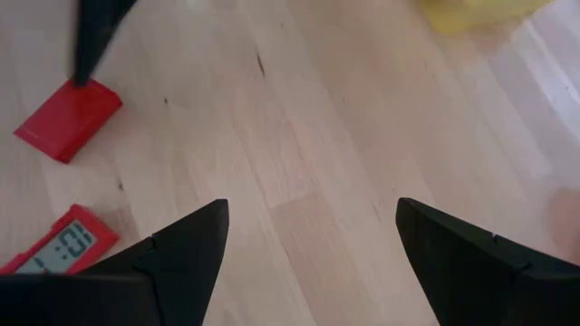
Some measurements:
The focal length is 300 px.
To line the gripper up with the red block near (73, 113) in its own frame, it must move fourteen millimetres up.
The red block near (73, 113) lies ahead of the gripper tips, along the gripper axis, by one hundred fourteen millimetres.
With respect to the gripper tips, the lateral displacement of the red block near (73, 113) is one hundred sixty-six millimetres left.
